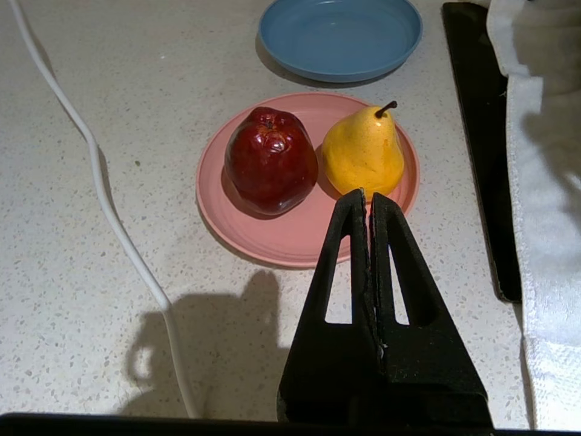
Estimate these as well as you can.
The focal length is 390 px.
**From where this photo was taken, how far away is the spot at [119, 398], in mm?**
252 millimeters

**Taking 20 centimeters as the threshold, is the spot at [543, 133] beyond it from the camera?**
Yes

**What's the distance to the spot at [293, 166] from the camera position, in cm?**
27 centimeters

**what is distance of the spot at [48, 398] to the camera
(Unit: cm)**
26 centimeters

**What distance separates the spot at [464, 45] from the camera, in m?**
0.44 meters

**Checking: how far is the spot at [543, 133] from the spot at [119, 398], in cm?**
41 centimeters

